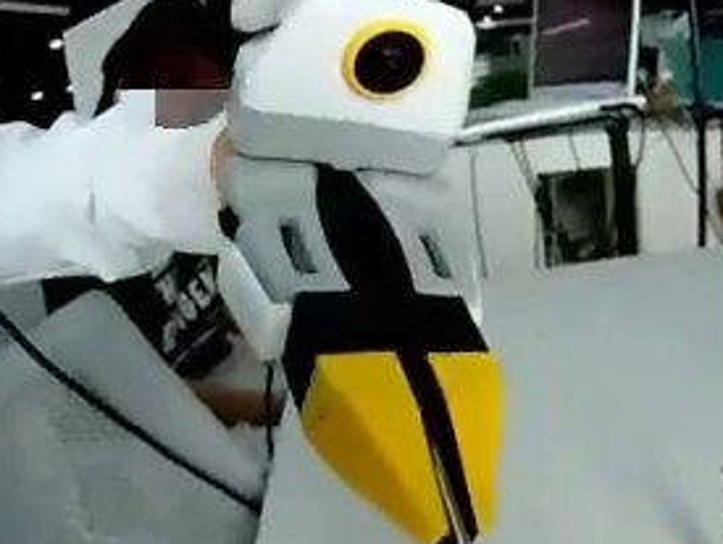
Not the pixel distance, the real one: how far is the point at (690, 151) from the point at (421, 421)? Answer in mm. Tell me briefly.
It comes to 2120 mm.
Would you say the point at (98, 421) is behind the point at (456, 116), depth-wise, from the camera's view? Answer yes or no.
yes
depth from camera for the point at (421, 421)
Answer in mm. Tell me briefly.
Looks like 120 mm.
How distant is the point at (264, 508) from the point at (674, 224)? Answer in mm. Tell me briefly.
About 2092 mm apart.
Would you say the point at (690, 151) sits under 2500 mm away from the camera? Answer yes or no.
yes
